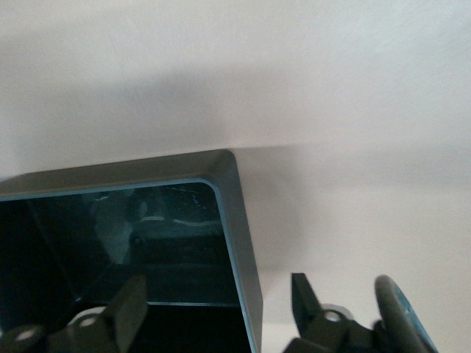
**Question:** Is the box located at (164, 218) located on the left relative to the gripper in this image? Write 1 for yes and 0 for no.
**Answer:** 1

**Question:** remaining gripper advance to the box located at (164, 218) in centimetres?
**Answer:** 18.8

